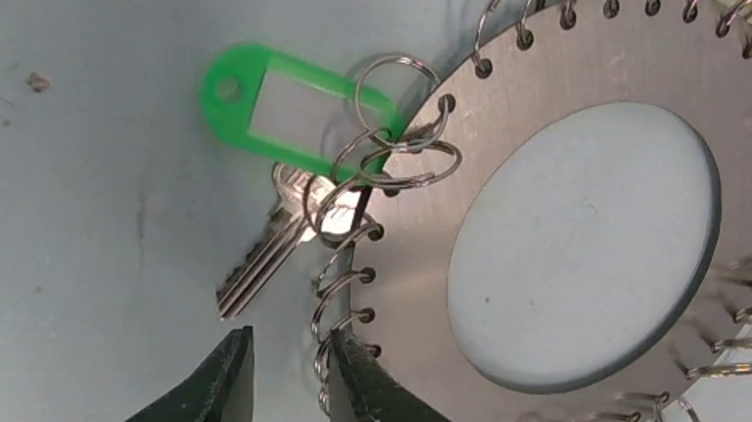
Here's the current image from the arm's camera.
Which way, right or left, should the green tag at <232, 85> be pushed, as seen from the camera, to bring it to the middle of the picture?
right
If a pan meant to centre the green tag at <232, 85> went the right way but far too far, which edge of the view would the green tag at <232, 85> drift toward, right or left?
right
